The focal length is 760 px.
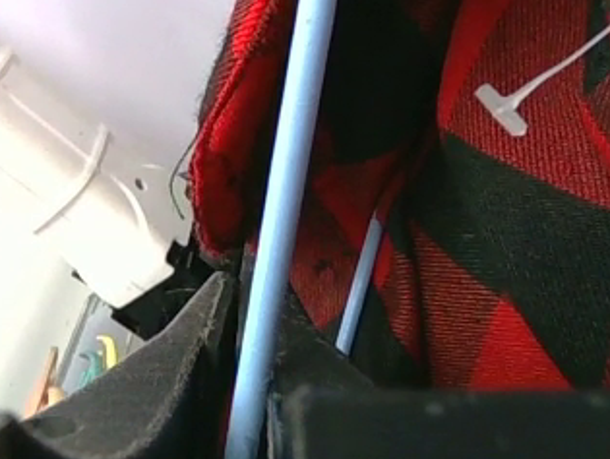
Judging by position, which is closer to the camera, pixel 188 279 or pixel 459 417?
pixel 459 417

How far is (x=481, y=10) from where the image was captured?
0.19 m

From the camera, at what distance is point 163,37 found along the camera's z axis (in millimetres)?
679

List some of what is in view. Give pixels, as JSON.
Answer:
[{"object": "wire", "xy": [291, 152]}]

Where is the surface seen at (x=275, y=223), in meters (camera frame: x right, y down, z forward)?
(-0.004, -0.001, 0.093)

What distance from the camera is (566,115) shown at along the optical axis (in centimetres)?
17.6

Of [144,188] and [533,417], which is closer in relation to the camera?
[533,417]

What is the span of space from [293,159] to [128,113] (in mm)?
683

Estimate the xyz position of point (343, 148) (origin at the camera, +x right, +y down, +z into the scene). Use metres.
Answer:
(0.011, -0.023, 0.210)

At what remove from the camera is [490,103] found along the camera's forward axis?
0.19 meters

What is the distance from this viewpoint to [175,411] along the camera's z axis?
0.08m

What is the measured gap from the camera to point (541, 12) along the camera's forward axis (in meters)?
0.18

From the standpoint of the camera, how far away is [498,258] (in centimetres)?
19.0

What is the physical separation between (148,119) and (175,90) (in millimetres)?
50

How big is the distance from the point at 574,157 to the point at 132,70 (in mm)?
595

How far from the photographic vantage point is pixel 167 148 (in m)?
0.78

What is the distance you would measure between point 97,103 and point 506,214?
2.045 feet

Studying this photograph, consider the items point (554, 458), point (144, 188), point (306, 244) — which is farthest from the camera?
point (144, 188)
